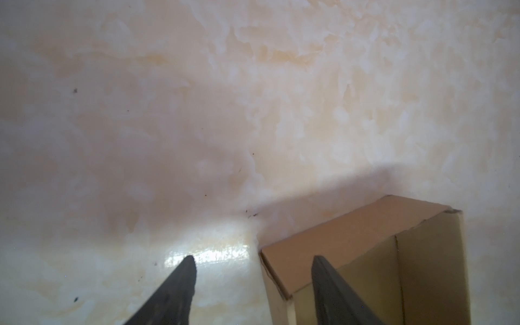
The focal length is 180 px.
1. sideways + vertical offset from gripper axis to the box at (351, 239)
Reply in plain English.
It's 7.5 centimeters right and 2.4 centimeters down.
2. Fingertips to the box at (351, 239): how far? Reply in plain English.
That's about 8.7 centimeters.
